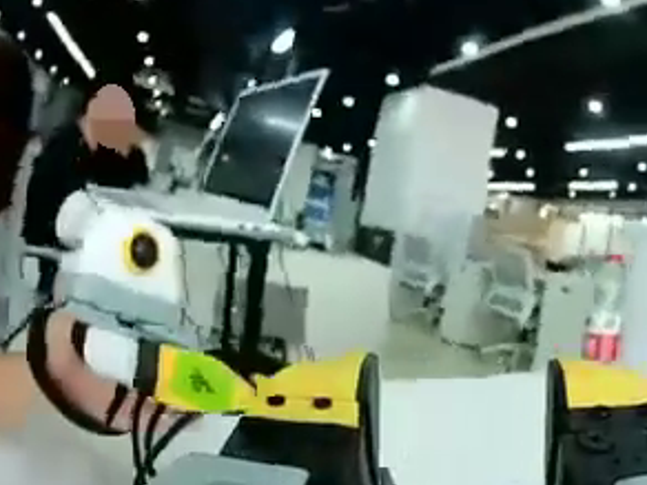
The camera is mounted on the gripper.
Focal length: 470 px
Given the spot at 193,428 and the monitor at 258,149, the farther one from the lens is the monitor at 258,149.
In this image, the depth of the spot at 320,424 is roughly 8 centimeters.
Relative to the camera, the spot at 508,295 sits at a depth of 304 centimeters.
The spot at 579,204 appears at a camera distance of 482 centimeters.
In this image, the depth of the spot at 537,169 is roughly 519 centimeters.
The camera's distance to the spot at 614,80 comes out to 363 centimeters.
